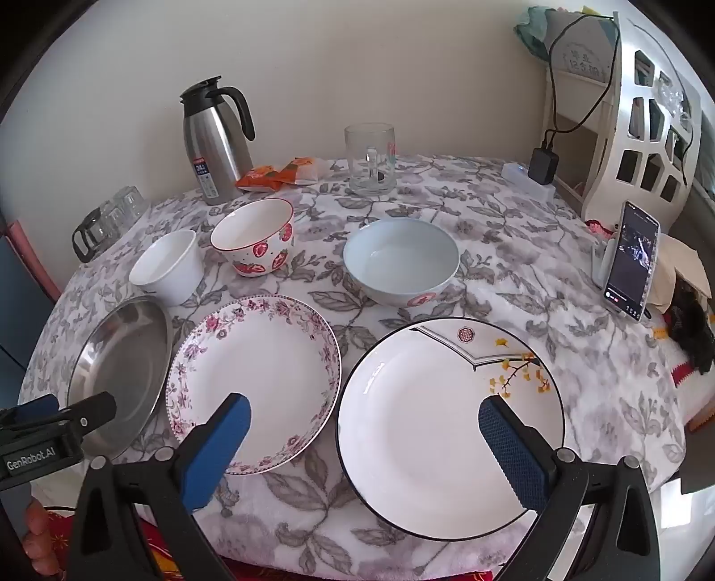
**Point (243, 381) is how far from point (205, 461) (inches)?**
8in

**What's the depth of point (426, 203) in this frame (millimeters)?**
406mm

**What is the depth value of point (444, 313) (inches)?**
11in

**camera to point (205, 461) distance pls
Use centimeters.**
7cm

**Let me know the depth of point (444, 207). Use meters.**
0.39m

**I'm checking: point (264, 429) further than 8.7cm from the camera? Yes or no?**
yes

